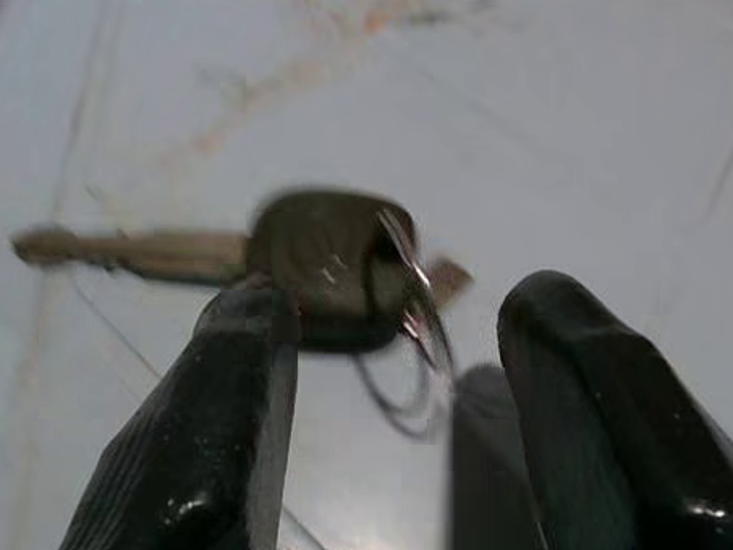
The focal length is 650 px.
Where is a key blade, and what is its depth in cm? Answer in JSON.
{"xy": [164, 256], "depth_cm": 12.9}
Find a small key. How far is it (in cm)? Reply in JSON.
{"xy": [319, 241], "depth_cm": 12.4}
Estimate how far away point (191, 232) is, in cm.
13.3
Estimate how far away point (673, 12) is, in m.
0.223
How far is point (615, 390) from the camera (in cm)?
6.9
